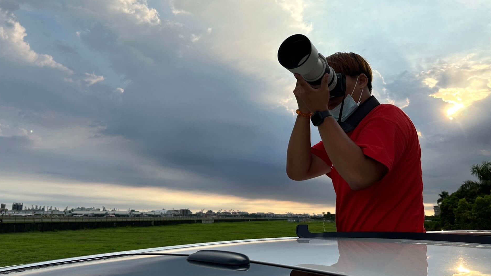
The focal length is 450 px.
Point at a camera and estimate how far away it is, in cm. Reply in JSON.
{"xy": [309, 64], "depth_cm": 156.0}
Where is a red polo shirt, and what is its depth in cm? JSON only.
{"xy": [394, 186], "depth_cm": 160.5}
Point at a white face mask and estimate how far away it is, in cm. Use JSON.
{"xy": [346, 106], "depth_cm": 176.7}
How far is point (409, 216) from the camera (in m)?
1.597
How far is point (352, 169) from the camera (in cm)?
146.1
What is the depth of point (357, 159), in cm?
145.3
